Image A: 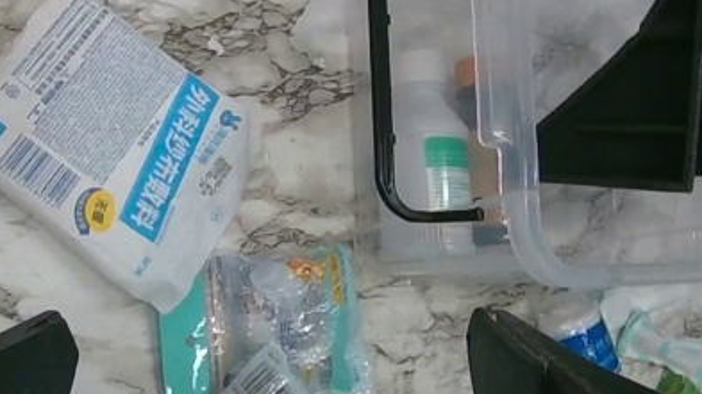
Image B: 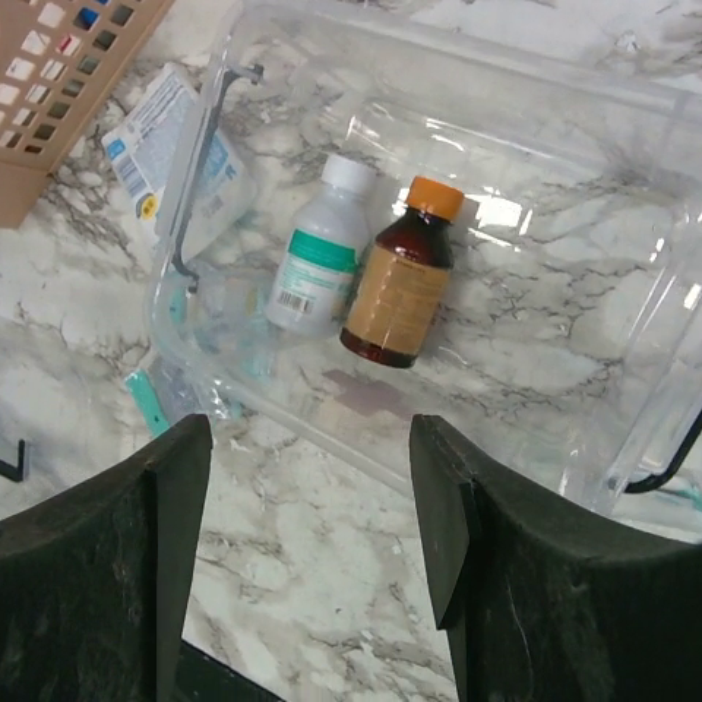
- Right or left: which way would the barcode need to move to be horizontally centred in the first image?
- Right.
